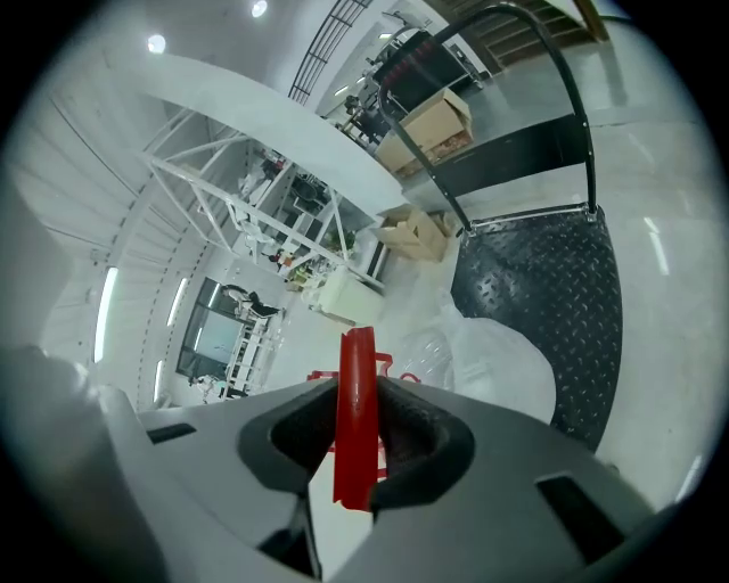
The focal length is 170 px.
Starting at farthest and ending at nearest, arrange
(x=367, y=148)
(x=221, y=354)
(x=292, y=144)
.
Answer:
(x=221, y=354), (x=367, y=148), (x=292, y=144)

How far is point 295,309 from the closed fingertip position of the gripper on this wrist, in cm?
372.2

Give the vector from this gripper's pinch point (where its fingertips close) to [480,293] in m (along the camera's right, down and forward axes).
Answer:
(0.466, -0.065, 0.465)

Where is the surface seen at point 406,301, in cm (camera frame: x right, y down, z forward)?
(31.4, 3.3, 111.5)

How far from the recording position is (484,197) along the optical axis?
2.759 ft

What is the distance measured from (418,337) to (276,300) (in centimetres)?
544.2

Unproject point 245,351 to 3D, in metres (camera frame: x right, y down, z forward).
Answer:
(-3.180, 1.547, 4.213)

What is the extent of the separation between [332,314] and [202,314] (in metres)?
6.102

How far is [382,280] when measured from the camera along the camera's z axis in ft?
4.543

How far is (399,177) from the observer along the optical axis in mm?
1180

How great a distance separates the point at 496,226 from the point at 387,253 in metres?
0.935

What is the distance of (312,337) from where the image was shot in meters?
2.418

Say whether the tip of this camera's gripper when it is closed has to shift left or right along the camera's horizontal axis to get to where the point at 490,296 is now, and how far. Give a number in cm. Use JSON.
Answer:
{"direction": "right", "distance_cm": 48.4}

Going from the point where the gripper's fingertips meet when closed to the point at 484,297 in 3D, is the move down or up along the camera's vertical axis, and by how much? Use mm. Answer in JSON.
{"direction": "up", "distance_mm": 48}

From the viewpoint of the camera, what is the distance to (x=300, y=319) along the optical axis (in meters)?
3.110

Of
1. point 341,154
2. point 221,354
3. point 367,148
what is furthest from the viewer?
point 221,354

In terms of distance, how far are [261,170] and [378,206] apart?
87.5 cm

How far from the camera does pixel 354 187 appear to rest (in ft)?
3.345

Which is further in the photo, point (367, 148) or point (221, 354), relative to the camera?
point (221, 354)

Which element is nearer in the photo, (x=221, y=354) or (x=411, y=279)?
(x=411, y=279)

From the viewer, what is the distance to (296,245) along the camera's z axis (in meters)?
1.044

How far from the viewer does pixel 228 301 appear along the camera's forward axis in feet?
16.643

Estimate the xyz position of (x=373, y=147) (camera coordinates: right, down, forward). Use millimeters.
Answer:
(293, -3049, 2867)

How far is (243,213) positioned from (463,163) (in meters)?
1.135

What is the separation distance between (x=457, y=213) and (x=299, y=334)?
289.1 centimetres

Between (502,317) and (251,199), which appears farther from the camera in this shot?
(251,199)

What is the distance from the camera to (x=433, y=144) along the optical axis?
0.805m
